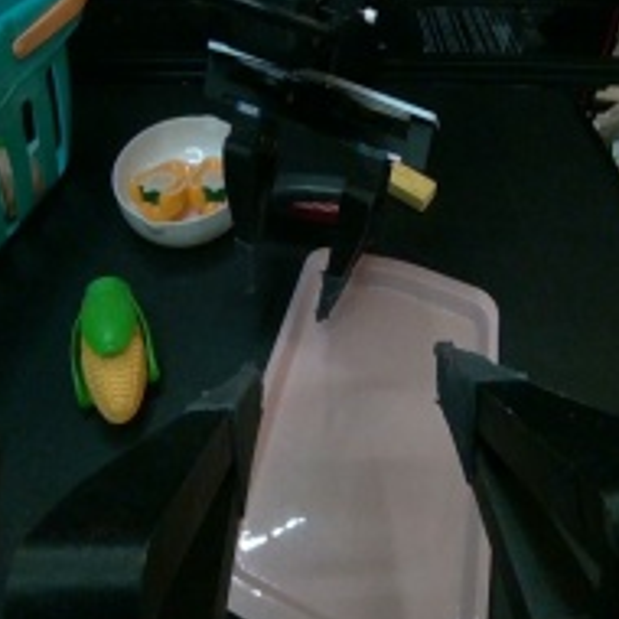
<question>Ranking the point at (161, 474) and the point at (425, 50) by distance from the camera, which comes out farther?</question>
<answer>The point at (425, 50)</answer>
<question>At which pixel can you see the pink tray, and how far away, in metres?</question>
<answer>(379, 447), 0.31 m</answer>
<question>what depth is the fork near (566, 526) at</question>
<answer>There isn't a fork in this view.</answer>
